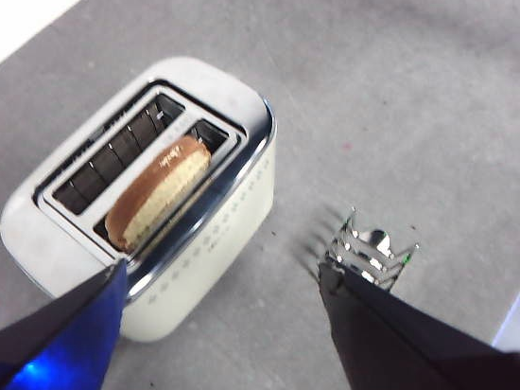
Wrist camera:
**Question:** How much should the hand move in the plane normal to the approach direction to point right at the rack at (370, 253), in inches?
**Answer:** 6.7 inches right, then 7.0 inches down.

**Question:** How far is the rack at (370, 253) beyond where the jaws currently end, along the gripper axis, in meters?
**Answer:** ~0.329 meters.

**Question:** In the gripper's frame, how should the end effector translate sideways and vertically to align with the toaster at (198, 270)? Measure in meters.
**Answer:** 0.025 meters left, then 0.145 meters down.

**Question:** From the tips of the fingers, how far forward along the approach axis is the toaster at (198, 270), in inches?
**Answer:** ~9.3 inches.

